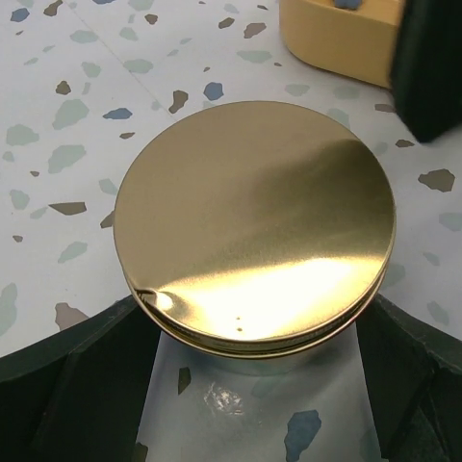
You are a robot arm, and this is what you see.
Measured across, the gold lid @ column 255, row 226 comes to 7.7 cm.
From the gold lid @ column 255, row 226 to the yellow tray @ column 345, row 42 it is 15.4 cm.
The estimated depth of the gold lid @ column 255, row 226 from the camera is 10.4 cm.
